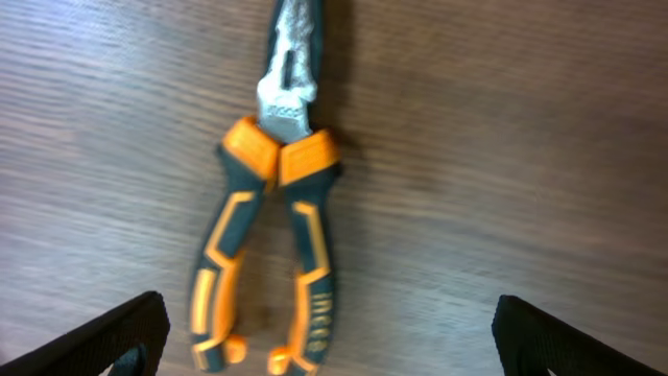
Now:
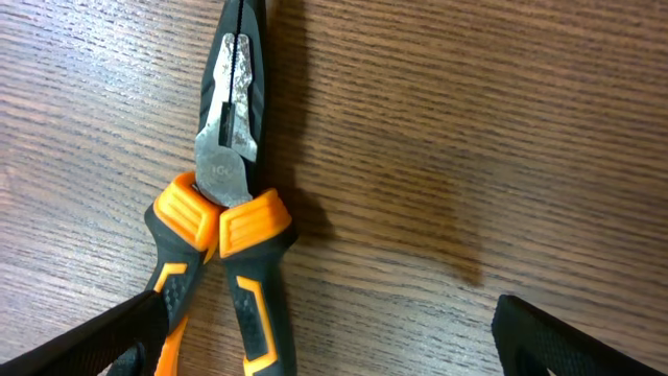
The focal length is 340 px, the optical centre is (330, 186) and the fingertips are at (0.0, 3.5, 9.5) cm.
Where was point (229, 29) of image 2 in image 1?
out of view
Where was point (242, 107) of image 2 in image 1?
[302, 54]
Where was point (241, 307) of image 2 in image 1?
[298, 229]
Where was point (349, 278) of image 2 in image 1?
[384, 205]
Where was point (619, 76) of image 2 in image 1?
[614, 16]
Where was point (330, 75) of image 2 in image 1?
[367, 25]
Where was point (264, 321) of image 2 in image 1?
[318, 240]
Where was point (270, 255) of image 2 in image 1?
[324, 183]
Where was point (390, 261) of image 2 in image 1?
[420, 188]
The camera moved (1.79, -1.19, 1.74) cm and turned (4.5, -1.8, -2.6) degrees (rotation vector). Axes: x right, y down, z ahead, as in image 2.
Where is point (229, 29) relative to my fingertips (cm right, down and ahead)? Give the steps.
Same point in image 1: out of view, so can't triangulate
Depth ≈ 8.5 cm
Right of the camera = (x - centre x) × depth / focal length = (229 - 330) × 8.5 / 340 = -2.5 cm
Down from the camera = (y - centre y) × depth / focal length = (29 - 186) × 8.5 / 340 = -3.9 cm
From the fingertips = (right, down, depth) - fingertips = (-2.5, -3.9, 8.5) - (0.0, 3.5, 9.5) = (-2.5, -7.4, -1.0) cm
Would the fingertips close on that exact spot? no
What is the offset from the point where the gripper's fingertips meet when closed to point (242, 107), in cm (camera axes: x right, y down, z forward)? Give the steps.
Same point in image 1: (302, 54)
Lens distortion: small
Without the rotation = (302, 54) rotated by (-4.5, 1.8, 2.6) degrees = (319, 83)
Parallax in x = 319 - 242 = 77 px
Pixels from centre = 319 - 330 = -11 px
Depth = (focal length × move right - pixels from centre × move ahead) / parallax = (340 × 1.79 - (-11) × 1.74) / 77 = (608.6 - (-19.14)) / 77 = 627.74 / 77 = 8.2 cm
Right of the camera = (x - centre x) × depth / focal length = (242 - 330) × 8.2 / 340 = -2.1 cm
Down from the camera = (y - centre y) × depth / focal length = (107 - 186) × 8.2 / 340 = -1.9 cm
From the fingertips = (right, down, depth) - fingertips = (-2.1, -1.9, 8.2) - (0.0, 3.5, 9.5) = (-2.1, -5.4, -1.3) cm
Would the fingertips close on that exact spot? no
